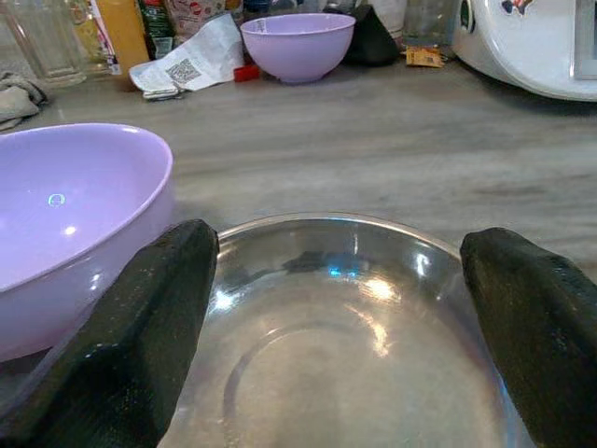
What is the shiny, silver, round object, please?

A metal plate or shallow dish.

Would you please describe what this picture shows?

A pair of dark gripper fingers is seen above a countertop with a shiny metal dish, purple bowls, a crumpled paper with a printed code, and various containers in the background.

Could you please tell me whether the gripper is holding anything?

The gripper's fingers are open and don't appear to be holding anything.

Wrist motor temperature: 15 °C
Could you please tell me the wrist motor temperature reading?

15 °C

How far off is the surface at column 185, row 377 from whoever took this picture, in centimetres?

7.9 cm.

